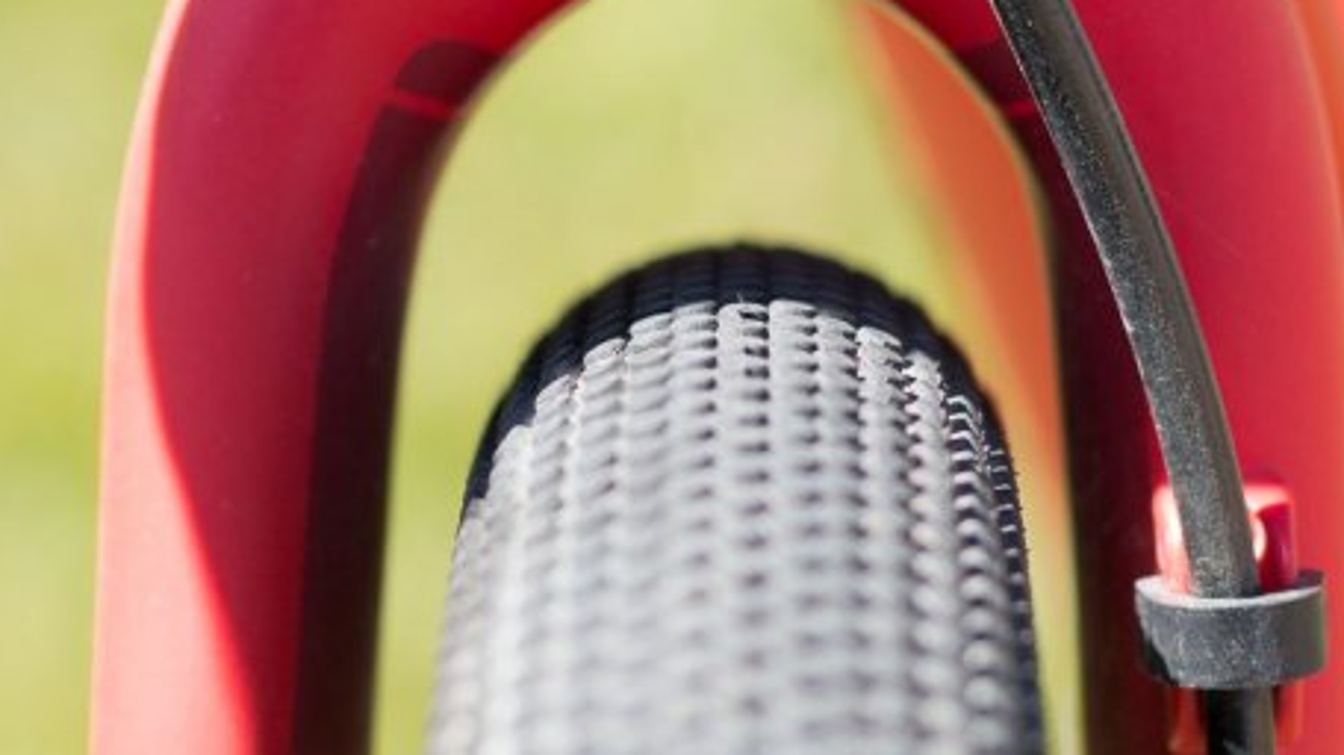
depth to the black zip tie seen at (x=1230, y=635) ... 28.4 centimeters
estimated depth of the spot at (x=968, y=611) ... 27.4 centimeters
the spot at (x=293, y=564) depth ... 29.9 centimeters
the spot at (x=1133, y=16) range from camera ... 29.9 centimeters
distance between the spot at (x=293, y=564) and the black zip tie seen at (x=1230, y=635) ... 6.3 centimeters
Distance (the spot at (x=328, y=638), the spot at (x=968, y=611)) ... 5.0 centimeters
sensor-to-spot at (x=328, y=638) distance ... 30.1 centimeters
